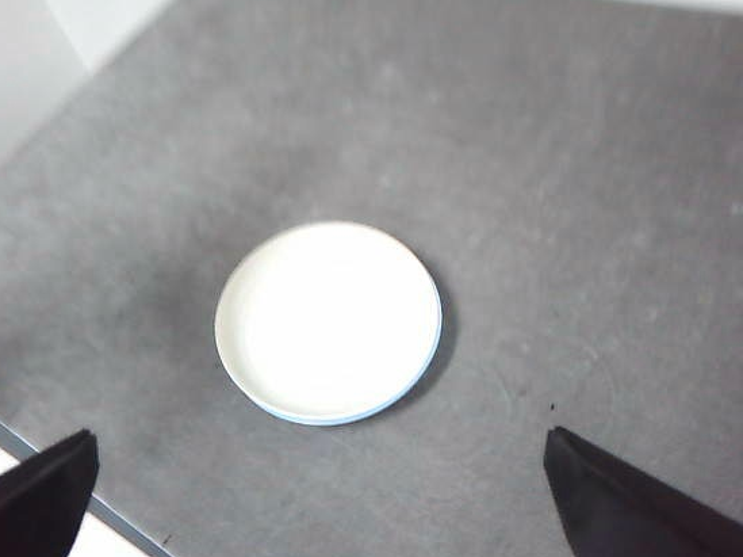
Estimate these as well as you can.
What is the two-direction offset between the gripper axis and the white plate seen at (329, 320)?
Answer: Right by 0.8 centimetres, then down by 14.9 centimetres
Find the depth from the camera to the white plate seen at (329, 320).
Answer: 56.6 centimetres
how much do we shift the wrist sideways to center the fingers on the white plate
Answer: Right by 0.8 centimetres
